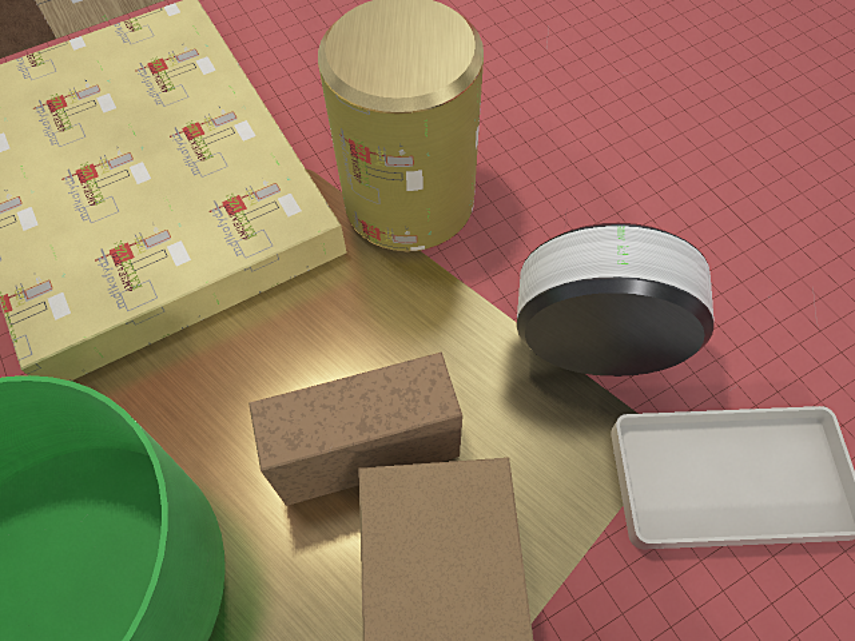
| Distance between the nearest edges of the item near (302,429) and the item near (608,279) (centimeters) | 4 |
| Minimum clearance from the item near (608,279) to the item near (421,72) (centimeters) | 6 |
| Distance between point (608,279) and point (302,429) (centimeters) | 14 |
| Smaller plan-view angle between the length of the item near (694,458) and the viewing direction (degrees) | 89 |
